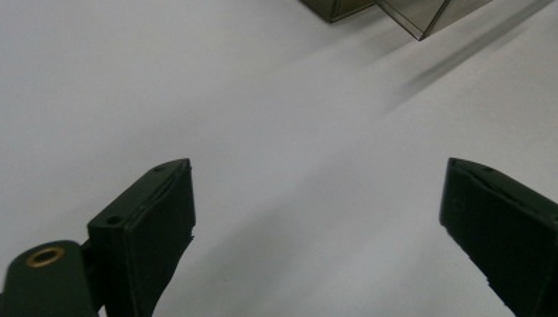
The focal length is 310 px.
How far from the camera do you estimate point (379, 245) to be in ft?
0.476

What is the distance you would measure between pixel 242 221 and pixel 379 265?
0.219 ft

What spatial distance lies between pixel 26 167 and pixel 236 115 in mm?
108

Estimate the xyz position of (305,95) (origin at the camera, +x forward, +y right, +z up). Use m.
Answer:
(0.191, 0.017, 0.039)

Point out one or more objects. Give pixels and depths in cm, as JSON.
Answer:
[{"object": "box", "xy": [381, 4], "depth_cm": 18.9}]

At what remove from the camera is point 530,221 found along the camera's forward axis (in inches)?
2.56

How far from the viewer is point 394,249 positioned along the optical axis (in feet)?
0.474

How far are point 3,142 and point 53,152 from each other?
26 millimetres

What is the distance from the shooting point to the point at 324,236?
0.146 meters

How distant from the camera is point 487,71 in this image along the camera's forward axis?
21.6cm

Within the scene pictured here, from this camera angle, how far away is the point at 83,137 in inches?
6.49

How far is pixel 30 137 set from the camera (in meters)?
0.163

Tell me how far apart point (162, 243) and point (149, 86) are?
13.7 cm

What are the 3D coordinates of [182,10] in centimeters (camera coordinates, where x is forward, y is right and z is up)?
(22.5, -7.1, 10.8)

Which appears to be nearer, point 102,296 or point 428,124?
point 102,296

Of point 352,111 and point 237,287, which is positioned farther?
point 352,111

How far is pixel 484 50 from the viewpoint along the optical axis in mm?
229

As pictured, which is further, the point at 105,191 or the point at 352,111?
the point at 352,111
